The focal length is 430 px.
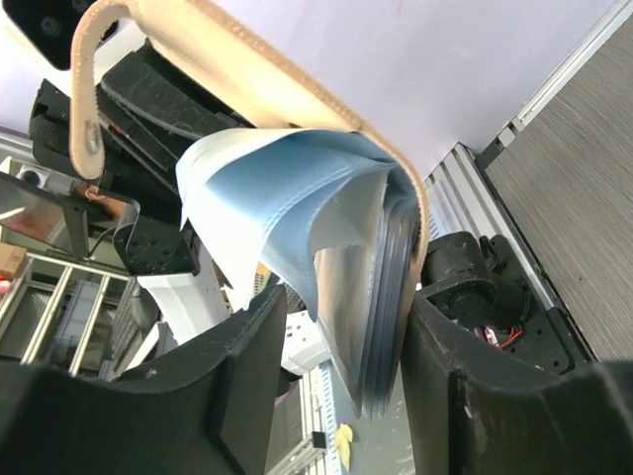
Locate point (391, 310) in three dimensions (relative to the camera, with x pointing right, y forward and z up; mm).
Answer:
(20, 114, -20)

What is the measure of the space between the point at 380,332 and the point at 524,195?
1.655ft

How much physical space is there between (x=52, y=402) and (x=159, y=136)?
197mm

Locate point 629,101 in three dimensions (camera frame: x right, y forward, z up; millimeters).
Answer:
(347, 448, 151)

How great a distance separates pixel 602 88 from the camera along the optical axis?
1.581ft

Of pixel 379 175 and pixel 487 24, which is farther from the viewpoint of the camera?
pixel 487 24

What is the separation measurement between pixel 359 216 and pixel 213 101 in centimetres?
12.9

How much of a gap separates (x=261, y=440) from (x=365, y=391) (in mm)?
31

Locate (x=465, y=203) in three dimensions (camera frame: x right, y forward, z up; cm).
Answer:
(22.8, 64.1, 5.2)

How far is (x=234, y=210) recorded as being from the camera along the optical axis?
0.364ft

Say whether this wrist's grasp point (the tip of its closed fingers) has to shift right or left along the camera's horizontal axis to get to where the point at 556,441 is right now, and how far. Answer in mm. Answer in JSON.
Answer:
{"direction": "right", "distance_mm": 17}

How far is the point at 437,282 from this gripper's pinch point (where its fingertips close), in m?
0.298

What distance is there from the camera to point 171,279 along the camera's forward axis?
0.375 meters

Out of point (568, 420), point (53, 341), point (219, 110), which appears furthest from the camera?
point (53, 341)

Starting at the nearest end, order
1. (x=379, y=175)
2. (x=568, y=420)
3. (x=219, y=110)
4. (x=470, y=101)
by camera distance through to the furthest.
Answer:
1. (x=568, y=420)
2. (x=379, y=175)
3. (x=219, y=110)
4. (x=470, y=101)

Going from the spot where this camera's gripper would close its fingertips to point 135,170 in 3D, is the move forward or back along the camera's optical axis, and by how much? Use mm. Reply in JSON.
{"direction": "forward", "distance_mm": 171}

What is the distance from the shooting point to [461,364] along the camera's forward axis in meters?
0.077

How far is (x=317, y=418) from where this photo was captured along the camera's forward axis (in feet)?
2.697

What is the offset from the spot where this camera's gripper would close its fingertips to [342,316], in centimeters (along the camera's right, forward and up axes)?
(0.0, -2.5, -0.3)

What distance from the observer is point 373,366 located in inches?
4.65

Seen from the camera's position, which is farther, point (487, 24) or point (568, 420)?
point (487, 24)

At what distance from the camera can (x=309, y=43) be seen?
578mm

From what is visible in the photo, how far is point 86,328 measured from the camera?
363.4 cm

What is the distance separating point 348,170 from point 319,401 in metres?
0.808

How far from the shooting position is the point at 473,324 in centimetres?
44.5

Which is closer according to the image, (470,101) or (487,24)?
(487,24)

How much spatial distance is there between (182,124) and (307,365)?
0.376 meters
